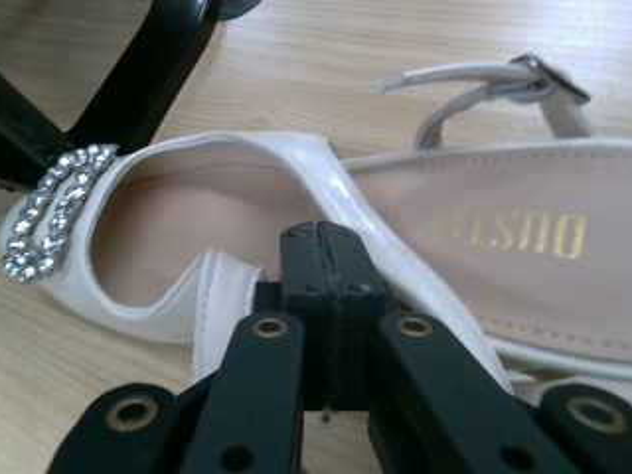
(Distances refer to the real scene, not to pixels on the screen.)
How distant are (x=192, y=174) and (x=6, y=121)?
70mm

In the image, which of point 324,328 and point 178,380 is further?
point 178,380

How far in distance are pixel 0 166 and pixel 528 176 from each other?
0.789ft

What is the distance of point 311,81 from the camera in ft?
0.689

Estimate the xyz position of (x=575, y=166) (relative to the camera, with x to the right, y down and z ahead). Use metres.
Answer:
(0.079, -0.021, 0.137)

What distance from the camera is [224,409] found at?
2.13 inches

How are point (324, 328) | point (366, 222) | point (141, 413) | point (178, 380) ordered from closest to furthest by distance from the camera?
point (141, 413)
point (324, 328)
point (366, 222)
point (178, 380)

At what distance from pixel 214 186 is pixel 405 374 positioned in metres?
0.127

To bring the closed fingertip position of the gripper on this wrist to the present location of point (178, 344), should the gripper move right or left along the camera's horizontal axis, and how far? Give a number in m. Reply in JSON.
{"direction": "left", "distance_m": 0.053}

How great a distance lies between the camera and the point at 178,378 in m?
0.157

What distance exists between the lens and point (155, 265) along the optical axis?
0.549 feet

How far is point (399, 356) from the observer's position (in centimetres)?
6.7

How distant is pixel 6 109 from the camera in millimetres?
146

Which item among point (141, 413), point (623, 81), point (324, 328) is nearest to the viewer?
point (141, 413)

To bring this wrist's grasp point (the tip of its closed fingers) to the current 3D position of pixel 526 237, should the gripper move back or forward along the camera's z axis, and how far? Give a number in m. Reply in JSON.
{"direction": "forward", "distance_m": 0.020}

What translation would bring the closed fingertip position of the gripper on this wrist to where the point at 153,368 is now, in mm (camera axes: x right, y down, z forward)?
(-63, 44, 48)

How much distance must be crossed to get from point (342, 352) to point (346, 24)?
0.634ft

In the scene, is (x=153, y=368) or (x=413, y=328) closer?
(x=413, y=328)

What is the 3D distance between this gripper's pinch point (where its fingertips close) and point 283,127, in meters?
0.106

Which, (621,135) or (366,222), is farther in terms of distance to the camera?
(621,135)

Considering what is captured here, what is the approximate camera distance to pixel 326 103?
0.202 metres

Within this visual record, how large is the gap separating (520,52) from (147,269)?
7.25 inches

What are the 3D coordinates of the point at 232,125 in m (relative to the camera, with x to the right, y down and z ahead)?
(-0.041, -0.055, 0.207)

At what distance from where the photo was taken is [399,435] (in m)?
0.070

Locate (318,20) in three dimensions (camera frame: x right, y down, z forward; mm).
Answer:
(1, -115, 228)

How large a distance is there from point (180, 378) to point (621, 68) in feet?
0.694

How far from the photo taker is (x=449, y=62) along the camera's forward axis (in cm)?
19.9
